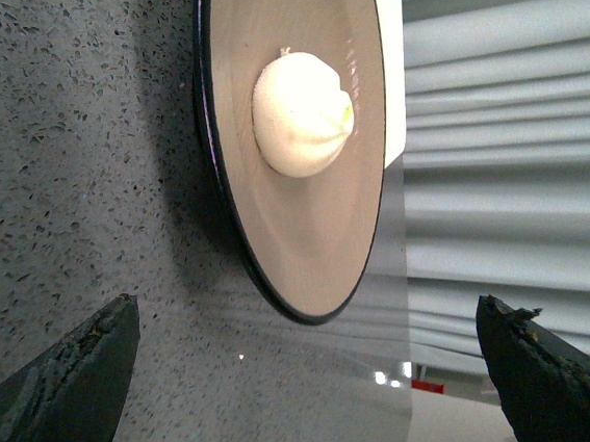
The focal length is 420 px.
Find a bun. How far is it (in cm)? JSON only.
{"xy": [300, 112], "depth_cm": 17.4}
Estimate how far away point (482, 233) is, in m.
0.65
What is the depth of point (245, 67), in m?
0.18
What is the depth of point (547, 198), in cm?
56.3
